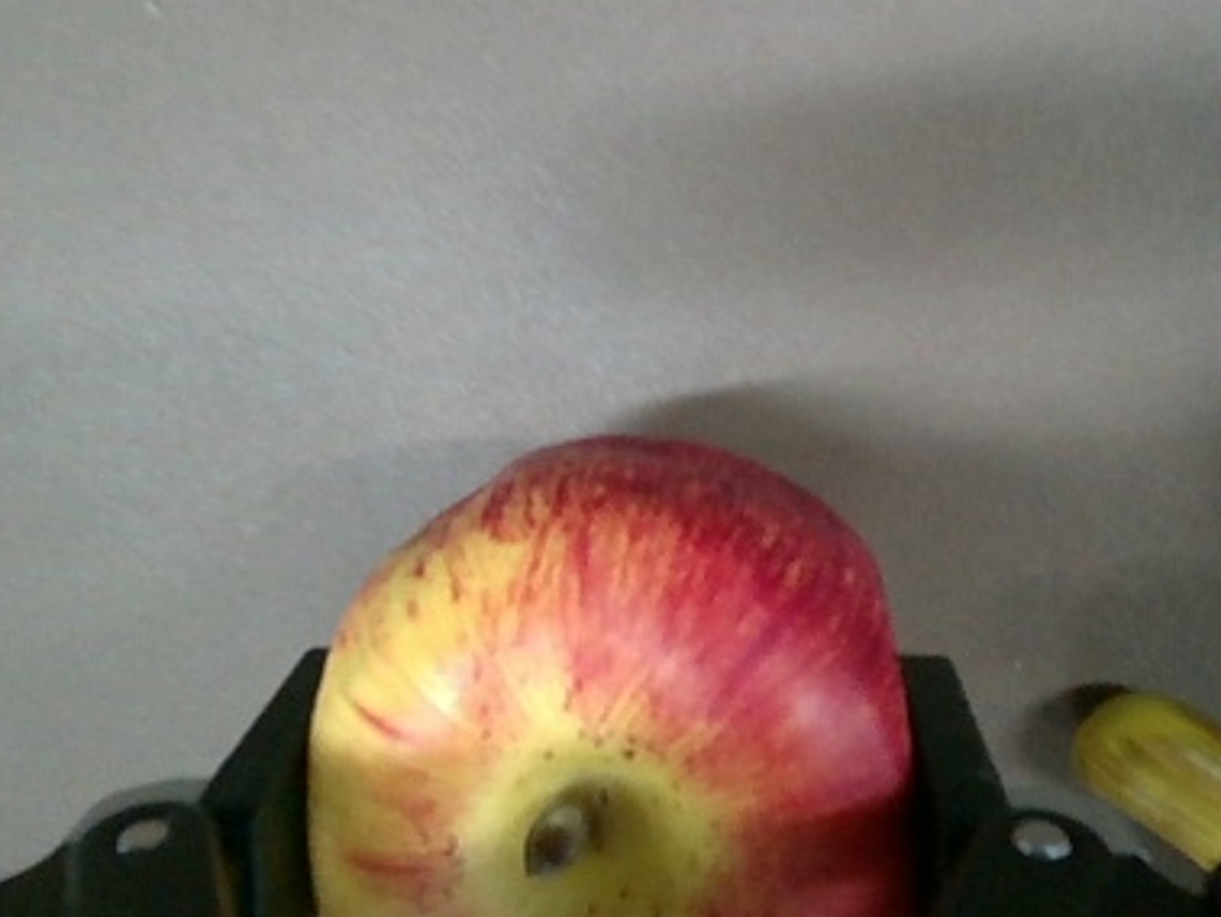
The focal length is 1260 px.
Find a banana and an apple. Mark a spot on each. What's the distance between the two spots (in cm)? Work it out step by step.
Banana: pixel (1164, 763), depth ≈ 17.5 cm
Apple: pixel (612, 750), depth ≈ 12.2 cm
Difference in the image plane ≈ 7.7 cm
Depth difference = 17.5 − 12.2 = 5.3 cm
Distance = √(difference in the image plane² + depth difference²) = √(7.7² + 5.3²) = 9.3 cm
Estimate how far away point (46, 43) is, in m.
0.20
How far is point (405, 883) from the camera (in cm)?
12.2
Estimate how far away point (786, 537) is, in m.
0.13
